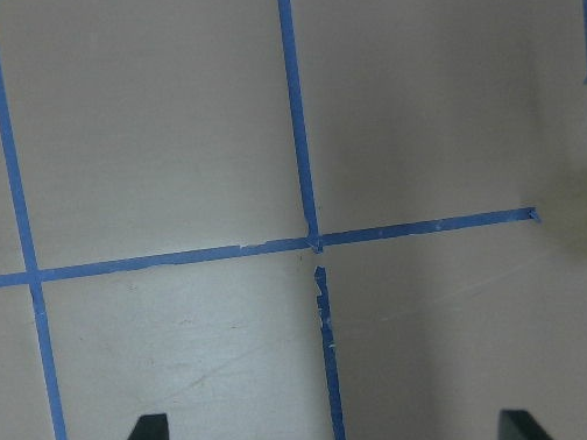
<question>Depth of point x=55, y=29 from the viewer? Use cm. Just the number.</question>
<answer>43.7</answer>
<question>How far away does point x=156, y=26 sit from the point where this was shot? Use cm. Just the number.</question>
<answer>43.8</answer>
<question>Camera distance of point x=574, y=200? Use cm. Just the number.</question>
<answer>45.1</answer>
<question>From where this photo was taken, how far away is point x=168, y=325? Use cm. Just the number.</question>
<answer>45.9</answer>
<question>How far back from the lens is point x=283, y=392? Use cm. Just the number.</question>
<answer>46.5</answer>
